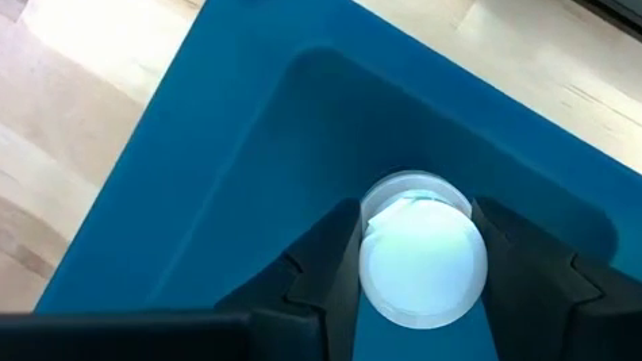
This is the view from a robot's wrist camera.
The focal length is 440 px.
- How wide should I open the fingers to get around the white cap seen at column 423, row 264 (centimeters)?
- 2.7 cm
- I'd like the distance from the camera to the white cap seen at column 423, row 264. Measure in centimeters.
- 9.0 cm
